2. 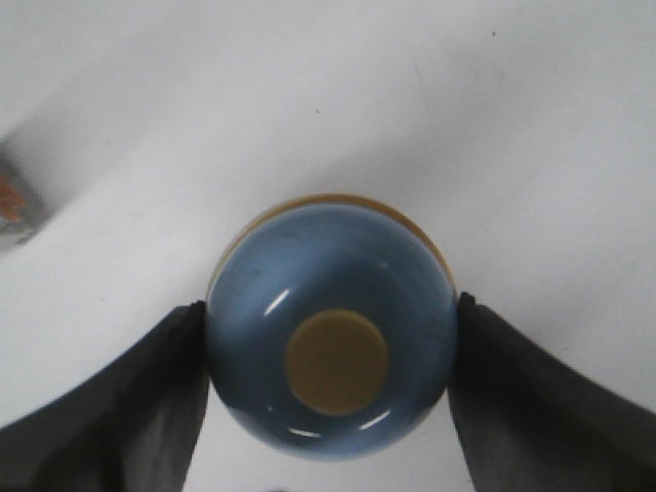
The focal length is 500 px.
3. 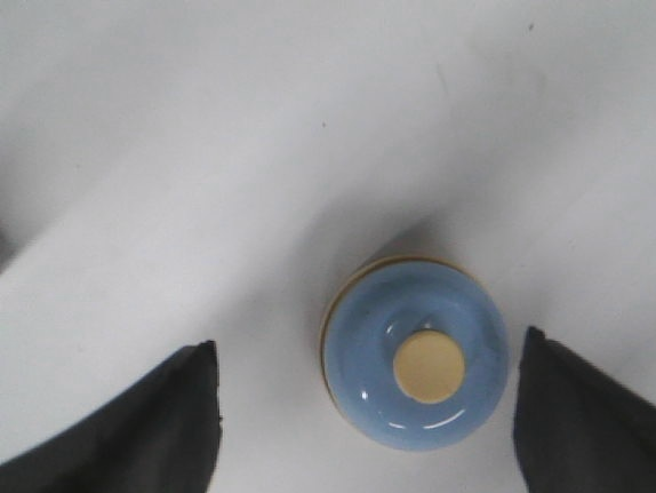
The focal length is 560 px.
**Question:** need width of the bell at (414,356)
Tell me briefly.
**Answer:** The bell at (414,356) measures 5.6 cm across.

